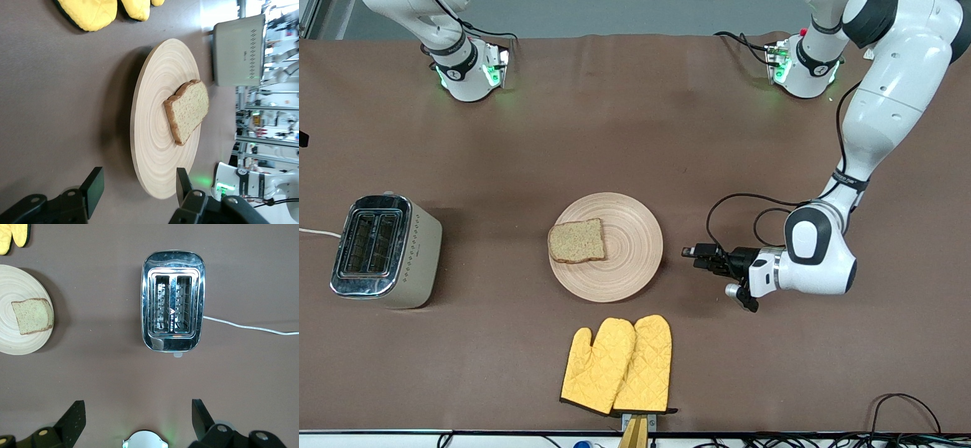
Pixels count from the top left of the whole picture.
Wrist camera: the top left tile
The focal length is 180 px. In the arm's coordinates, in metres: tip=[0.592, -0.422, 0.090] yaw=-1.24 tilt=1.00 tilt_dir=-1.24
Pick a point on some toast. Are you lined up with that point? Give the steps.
Toast: pixel (187, 112)
Going straight down, the gripper lands at: (75, 163)
Gap right in the picture ≈ 0.258 m
Gap up in the picture ≈ 0.045 m
Picture right, in the arm's axes = (cos(yaw), sin(yaw)) = (cos(-1.24), sin(-1.24)) = (0.325, -0.946)
Picture up, in the arm's axes = (-sin(yaw), cos(yaw)) = (0.946, 0.325)
Move = gap right × picture right + gap up × picture up = 0.258 × (0.325, -0.946) + 0.045 × (0.946, 0.325) = (0.126, -0.229) m
Goal = tip + move = (0.592, -0.422) + (0.126, -0.229) = (0.718, -0.651) m
Length of the move = √(0.126² + (-0.229)²) = 0.261 m
Lined up (within 0.02 m)? 0.261 ≥ 0.02, so no
